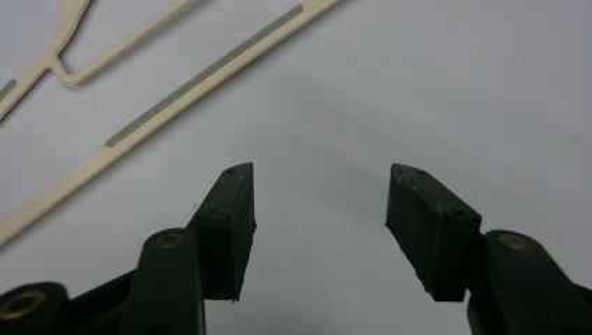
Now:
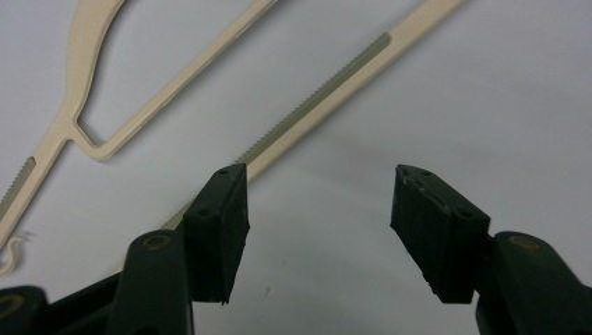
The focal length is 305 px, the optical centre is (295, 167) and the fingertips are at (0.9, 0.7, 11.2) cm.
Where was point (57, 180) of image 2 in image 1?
[31, 100]
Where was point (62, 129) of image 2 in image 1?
[44, 59]
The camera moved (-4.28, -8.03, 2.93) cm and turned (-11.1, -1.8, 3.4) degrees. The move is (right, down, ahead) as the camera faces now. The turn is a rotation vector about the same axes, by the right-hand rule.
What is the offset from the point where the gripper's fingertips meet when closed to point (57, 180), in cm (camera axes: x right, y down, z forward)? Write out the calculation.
In image 1: (31, 100)
Lens distortion: small
Without the rotation = (31, 100) rotated by (11.1, 1.8, -3.4) degrees = (27, 54)
Disparity in y = 54 - 180 = -126 px
Pixels from centre = 54 - 167 = -113 px
Depth = (focal length * move down - pixels from centre * move ahead) / disparity = (305 * (-8.03) - (-113) * 2.93) / (-126) = (-2449.15 - (-331.09)) / (-126) = -2118.06 / (-126) = 16.8 cm
Right of the camera ≈ -13.3 cm
Down from the camera ≈ 0.8 cm
Offset = (right, down, depth) - fingertips = (-13.3, 0.8, 16.8) - (0.9, 0.7, 11.2) = (-14.2, 0.1, 5.6) cm
Would closing now pinch that exact spot? no
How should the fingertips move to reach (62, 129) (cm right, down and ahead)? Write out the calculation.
In image 1: (44, 59)
Lens distortion: small
Without the rotation = (44, 59) rotated by (11.1, 1.8, -3.4) degrees = (31, 7)
Disparity in y = 7 - 129 = -122 px
Pixels from centre = 7 - 167 = -160 px
Depth = (focal length * move down - pixels from centre * move ahead) / disparity = (305 * (-8.03) - (-160) * 2.93) / (-122) = (-2449.15 - (-468.8)) / (-122) = -1980.35 / (-122) = 16.2 cm
Right of the camera ≈ -12.6 cm
Down from the camera ≈ -2.0 cm
Offset = (right, down, depth) - fingertips = (-12.6, -2.0, 16.2) - (0.9, 0.7, 11.2) = (-13.5, -2.7, 5.0) cm
Would closing now pinch that exact spot? no
